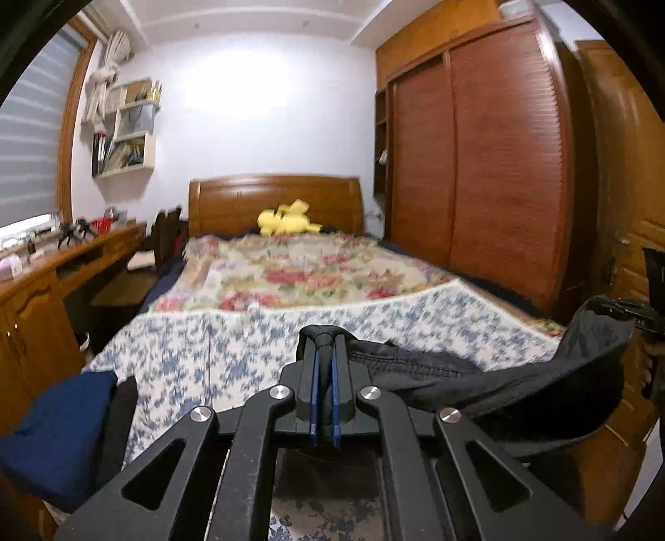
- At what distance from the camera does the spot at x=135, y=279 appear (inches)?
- about 47 inches
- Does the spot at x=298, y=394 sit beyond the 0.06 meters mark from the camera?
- yes
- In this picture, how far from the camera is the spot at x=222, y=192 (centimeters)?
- about 178 centimeters
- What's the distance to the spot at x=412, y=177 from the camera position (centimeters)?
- about 158 centimeters
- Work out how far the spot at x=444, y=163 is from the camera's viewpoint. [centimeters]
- about 125 centimeters
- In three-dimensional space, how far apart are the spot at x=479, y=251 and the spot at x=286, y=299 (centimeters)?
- about 94 centimeters
